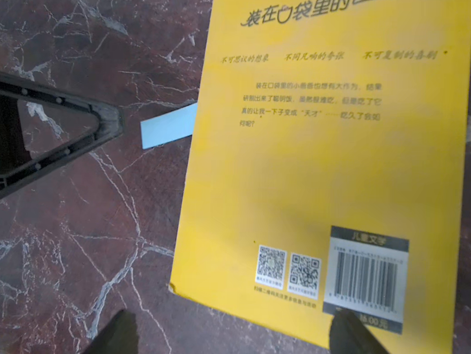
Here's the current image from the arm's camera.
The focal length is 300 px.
Current distance from fingertips to the pale blue sticky note (millimetres)? -> Around 153 mm.
Test item: indicate whether the yellow cover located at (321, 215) is located left or right of the gripper. -> Right.
Depth estimate for the yellow cover, please. Measure in millimetres. -> Around 153 mm.
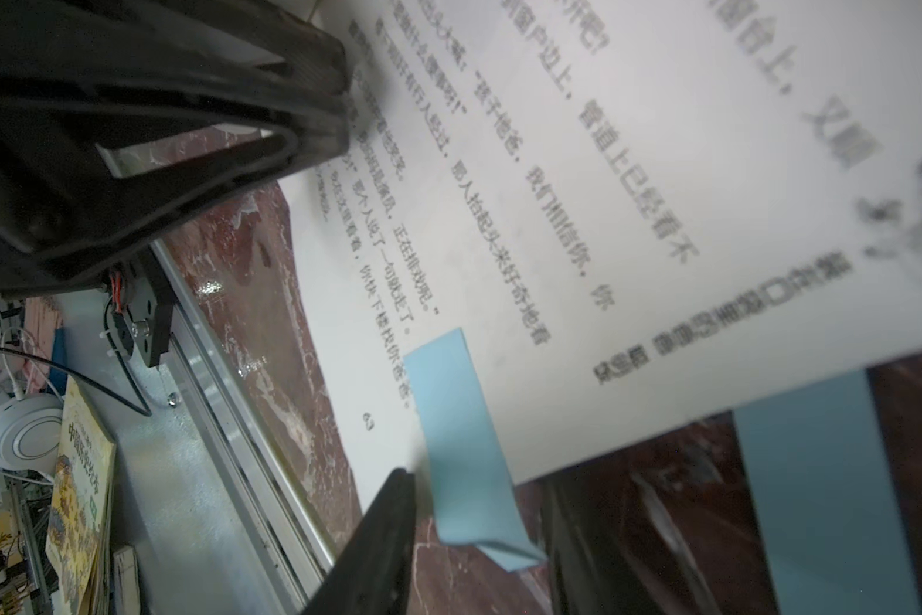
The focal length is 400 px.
Current distance from fingertips to the blue sticky note located at (817, 470) (millimetres)? -> Around 67 mm.
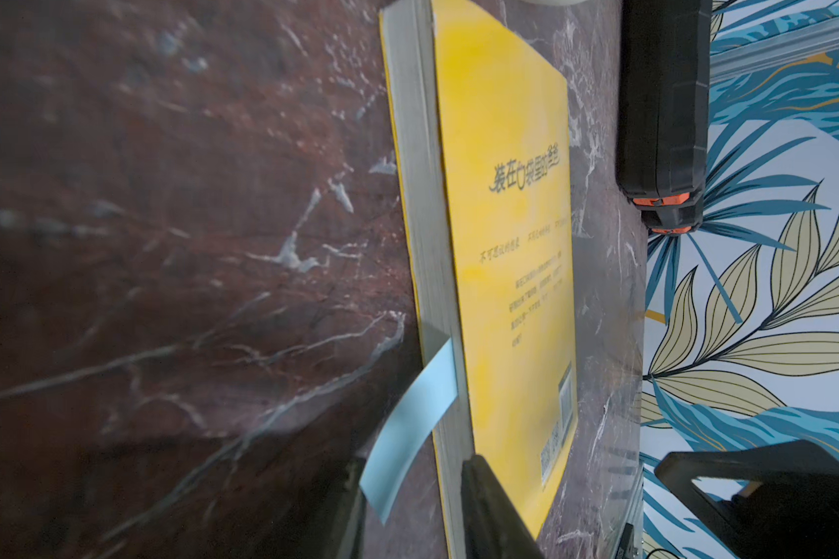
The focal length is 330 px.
Current distance from fingertips to the blue sticky note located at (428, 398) (millimetres)? -> Around 19 mm.
